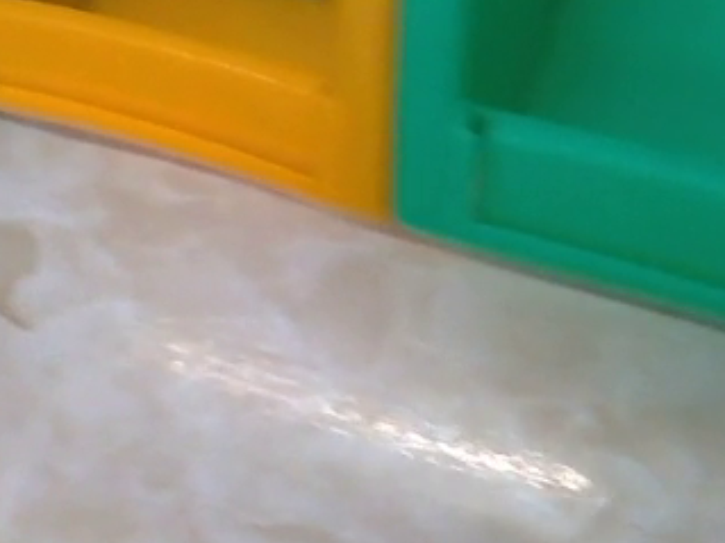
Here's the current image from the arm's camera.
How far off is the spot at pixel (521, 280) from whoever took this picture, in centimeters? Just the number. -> 19.4
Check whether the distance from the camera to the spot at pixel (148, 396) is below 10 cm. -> nope
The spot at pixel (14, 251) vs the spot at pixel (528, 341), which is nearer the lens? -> spot at pixel (528, 341)
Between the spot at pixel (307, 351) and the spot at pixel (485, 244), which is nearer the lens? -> spot at pixel (485, 244)
